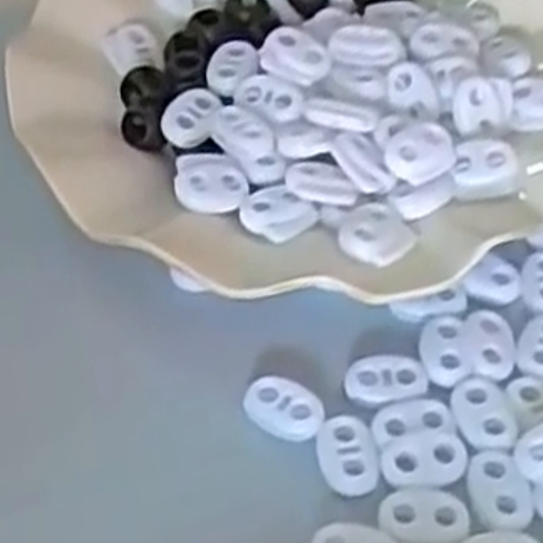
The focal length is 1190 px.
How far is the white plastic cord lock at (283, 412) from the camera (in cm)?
31.0
